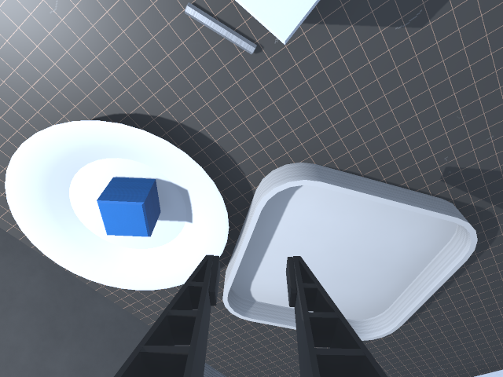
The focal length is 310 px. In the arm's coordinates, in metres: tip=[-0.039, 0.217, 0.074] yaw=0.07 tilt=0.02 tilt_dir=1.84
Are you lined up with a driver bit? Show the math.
Driver bit: pixel (219, 28)
Going straight down, the gripper lands at: (255, 133)
Offset right in the image ≈ -0.021 m
Offset up in the image ≈ 0.068 m
Image right, in the arm's axes = (cos(yaw), sin(yaw)) = (cos(0.07), sin(0.07)) = (0.998, 0.070)
Image up, in the arm's axes = (-sin(yaw), cos(yaw)) = (-0.070, 0.998)
Move = offset right × image right + offset up × image up = -0.021 × (0.998, 0.070) + 0.068 × (-0.070, 0.998) = (-0.026, 0.066) m
Target = tip + move = (-0.039, 0.217) + (-0.026, 0.066) = (-0.065, 0.283) m
Length of the move = √((-0.026)² + 0.066²) = 0.071 m
Lined up (within 0.02 m)? 0.071 ≥ 0.02, so no
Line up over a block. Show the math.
Block: pixel (130, 206)
Going straight down, the gripper lands at: (255, 133)
Offset right in the image ≈ -0.086 m
Offset up in the image ≈ -0.039 m
Image right, in the arm's axes = (cos(yaw), sin(yaw)) = (cos(0.07), sin(0.07)) = (0.998, 0.070)
Image up, in the arm's axes = (-sin(yaw), cos(yaw)) = (-0.070, 0.998)
Move = offset right × image right + offset up × image up = -0.086 × (0.998, 0.070) + (-0.039) × (-0.070, 0.998) = (-0.083, -0.045) m
Target = tip + move = (-0.039, 0.217) + (-0.083, -0.045) = (-0.122, 0.172) m
Length of the move = √((-0.083)² + (-0.045)²) = 0.094 m
Lined up already (within 0.02 m)? 0.094 ≥ 0.02, so no
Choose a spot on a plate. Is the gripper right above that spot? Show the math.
Plate: pixel (71, 216)
Going straight down, the gripper lands at: (255, 133)
Offset right in the image ≈ -0.154 m
Offset up in the image ≈ -0.074 m
Image right, in the arm's axes = (cos(yaw), sin(yaw)) = (cos(0.07), sin(0.07)) = (0.998, 0.070)
Image up, in the arm's axes = (-sin(yaw), cos(yaw)) = (-0.070, 0.998)
Move = offset right × image right + offset up × image up = -0.154 × (0.998, 0.070) + (-0.074) × (-0.070, 0.998) = (-0.149, -0.085) m
Target = tip + move = (-0.039, 0.217) + (-0.149, -0.085) = (-0.188, 0.132) m
Length of the move = √((-0.149)² + (-0.085)²) = 0.172 m
Lined up (within 0.02 m)? 0.172 ≥ 0.02, so no
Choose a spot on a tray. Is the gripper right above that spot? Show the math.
Tray: pixel (344, 247)
Going straight down, the gripper lands at: (255, 133)
Offset right in the image ≈ 0.081 m
Offset up in the image ≈ -0.109 m
Image right, in the arm's axes = (cos(yaw), sin(yaw)) = (cos(0.07), sin(0.07)) = (0.998, 0.070)
Image up, in the arm's axes = (-sin(yaw), cos(yaw)) = (-0.070, 0.998)
Move = offset right × image right + offset up × image up = 0.081 × (0.998, 0.070) + (-0.109) × (-0.070, 0.998) = (0.088, -0.103) m
Target = tip + move = (-0.039, 0.217) + (0.088, -0.103) = (0.049, 0.114) m
Length of the move = √(0.088² + (-0.103)²) = 0.135 m
Lined up (within 0.02 m)? 0.135 ≥ 0.02, so no
